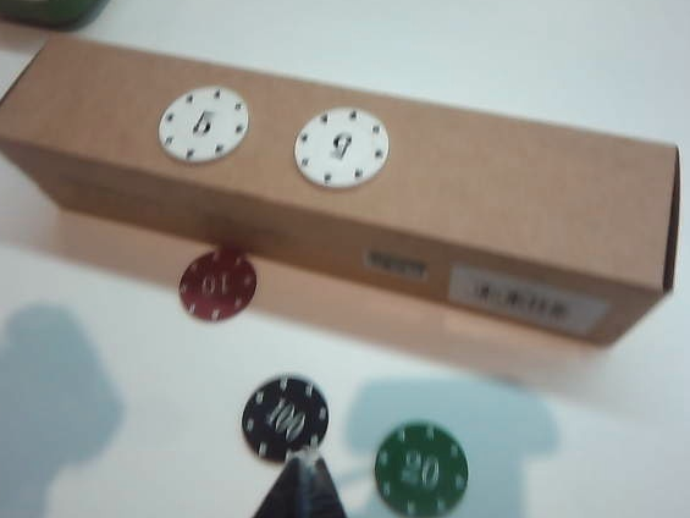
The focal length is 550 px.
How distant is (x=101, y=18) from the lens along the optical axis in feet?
1.218

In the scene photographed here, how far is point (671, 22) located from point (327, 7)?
0.204m

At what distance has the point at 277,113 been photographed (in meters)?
0.238

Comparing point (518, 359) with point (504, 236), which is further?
point (518, 359)

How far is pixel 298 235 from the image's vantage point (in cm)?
24.2

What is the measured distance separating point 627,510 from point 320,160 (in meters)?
0.184

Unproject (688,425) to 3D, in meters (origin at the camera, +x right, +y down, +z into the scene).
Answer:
(0.142, 0.069, 0.229)

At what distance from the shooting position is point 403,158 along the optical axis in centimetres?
22.0

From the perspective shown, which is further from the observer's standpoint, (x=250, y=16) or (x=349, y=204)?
(x=250, y=16)

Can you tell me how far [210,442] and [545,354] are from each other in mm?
154

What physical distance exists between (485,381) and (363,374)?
0.055 m

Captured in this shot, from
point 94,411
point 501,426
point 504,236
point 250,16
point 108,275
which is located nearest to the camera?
point 504,236

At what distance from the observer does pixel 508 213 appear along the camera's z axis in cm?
20.4

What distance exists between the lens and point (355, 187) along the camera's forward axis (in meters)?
0.217

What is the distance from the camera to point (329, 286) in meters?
0.274

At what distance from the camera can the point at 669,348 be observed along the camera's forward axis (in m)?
0.243

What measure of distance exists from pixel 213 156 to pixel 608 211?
0.155 meters

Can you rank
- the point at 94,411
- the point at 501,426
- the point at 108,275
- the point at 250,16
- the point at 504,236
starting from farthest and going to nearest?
the point at 250,16 > the point at 108,275 > the point at 94,411 > the point at 501,426 > the point at 504,236

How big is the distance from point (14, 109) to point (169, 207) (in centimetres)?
8.2

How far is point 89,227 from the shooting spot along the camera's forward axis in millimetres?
306

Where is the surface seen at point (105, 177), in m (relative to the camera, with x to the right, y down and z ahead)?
(-0.108, -0.037, 0.254)

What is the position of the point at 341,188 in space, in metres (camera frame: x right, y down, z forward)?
(-0.001, -0.028, 0.218)

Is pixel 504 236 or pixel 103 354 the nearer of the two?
pixel 504 236
